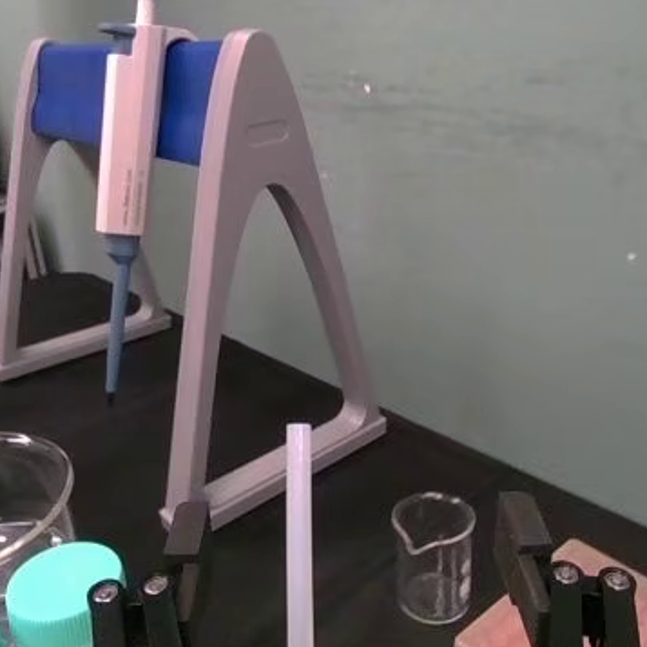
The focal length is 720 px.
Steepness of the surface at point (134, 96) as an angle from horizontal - 83 degrees
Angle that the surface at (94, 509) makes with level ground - 0 degrees
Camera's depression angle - 24 degrees
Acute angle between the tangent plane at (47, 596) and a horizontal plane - 2 degrees
